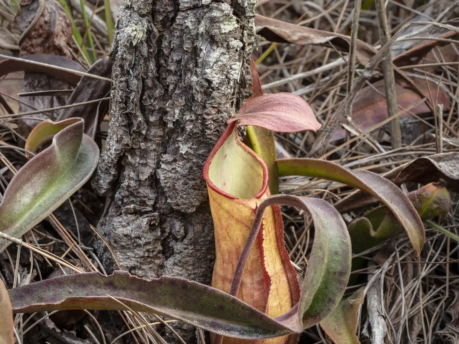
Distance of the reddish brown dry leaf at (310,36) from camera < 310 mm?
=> No
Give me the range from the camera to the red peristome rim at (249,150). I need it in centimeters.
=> 32.3 cm
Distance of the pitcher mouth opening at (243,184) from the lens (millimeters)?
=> 334 mm
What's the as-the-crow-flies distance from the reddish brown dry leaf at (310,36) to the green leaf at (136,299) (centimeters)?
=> 22.3 cm
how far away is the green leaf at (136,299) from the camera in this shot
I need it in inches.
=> 11.1 in
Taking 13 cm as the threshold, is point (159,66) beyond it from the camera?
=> Yes
